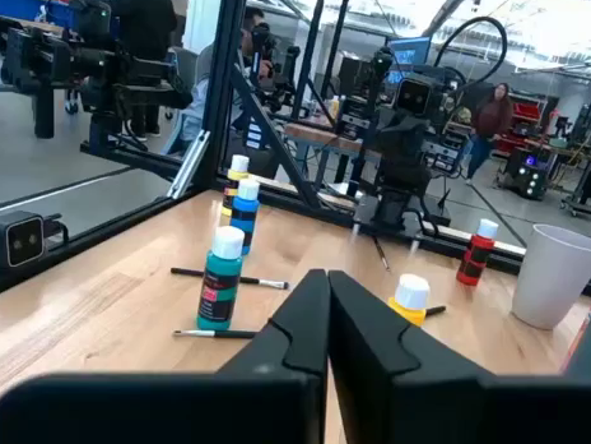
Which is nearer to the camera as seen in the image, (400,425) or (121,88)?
(400,425)

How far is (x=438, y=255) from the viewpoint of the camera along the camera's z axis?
732mm

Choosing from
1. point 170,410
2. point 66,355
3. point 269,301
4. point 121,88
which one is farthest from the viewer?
point 121,88

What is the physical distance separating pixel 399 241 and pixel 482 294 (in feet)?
0.593

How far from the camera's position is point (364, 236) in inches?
29.27

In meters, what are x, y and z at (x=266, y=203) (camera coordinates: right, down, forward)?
(-0.055, -0.035, 0.791)

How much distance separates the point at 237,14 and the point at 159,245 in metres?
0.433

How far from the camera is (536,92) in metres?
5.269

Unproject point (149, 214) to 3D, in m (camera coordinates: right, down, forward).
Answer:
(-0.223, -0.011, 0.628)

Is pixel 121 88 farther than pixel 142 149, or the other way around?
pixel 142 149

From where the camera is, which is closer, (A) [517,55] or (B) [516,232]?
(B) [516,232]

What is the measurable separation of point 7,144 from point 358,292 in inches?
161.35

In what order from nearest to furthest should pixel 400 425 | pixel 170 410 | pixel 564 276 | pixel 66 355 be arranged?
pixel 170 410
pixel 400 425
pixel 66 355
pixel 564 276

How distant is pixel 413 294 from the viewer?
35.2 centimetres

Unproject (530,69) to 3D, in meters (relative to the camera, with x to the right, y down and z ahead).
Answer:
(2.939, -1.903, 5.154)

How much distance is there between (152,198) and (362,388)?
895 mm

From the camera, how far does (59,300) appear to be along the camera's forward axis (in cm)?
38.6

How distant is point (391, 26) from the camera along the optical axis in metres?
5.104

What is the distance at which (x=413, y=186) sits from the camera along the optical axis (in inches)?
28.88

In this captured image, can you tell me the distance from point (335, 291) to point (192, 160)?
0.700m

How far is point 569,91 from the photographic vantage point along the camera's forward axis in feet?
17.002

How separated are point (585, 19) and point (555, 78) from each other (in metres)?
0.681

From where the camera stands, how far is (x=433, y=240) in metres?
0.747
